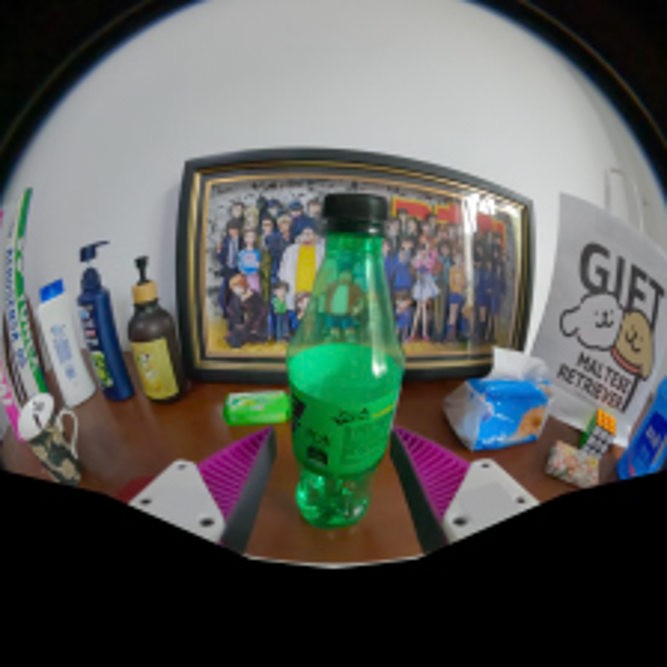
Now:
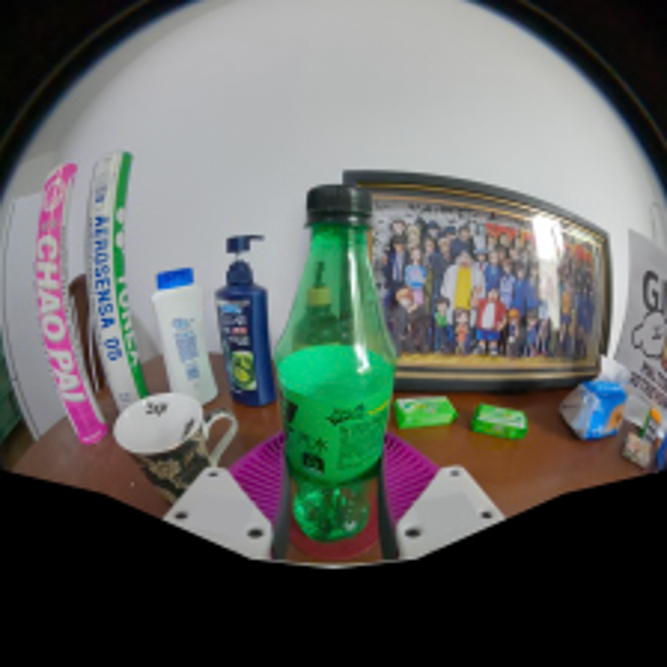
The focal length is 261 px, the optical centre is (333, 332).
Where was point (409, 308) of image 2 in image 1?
[243, 295]
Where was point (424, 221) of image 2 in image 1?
[265, 200]
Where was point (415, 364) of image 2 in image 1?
[258, 355]
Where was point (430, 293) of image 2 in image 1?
[267, 277]
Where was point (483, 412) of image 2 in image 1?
hidden
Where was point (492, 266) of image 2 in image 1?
hidden
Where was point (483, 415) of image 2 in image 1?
hidden
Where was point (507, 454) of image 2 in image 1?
hidden
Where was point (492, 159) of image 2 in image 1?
[370, 123]
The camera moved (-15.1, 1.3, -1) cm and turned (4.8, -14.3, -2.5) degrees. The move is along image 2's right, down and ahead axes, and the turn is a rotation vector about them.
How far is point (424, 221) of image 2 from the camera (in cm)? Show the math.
Same point in image 1: (265, 200)
Lens distortion: too large to triangulate
Depth by eye ≈ 37.7 cm
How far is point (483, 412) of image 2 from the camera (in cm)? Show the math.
Same point in image 1: hidden, so can't triangulate
Depth by eye ≈ 30.9 cm
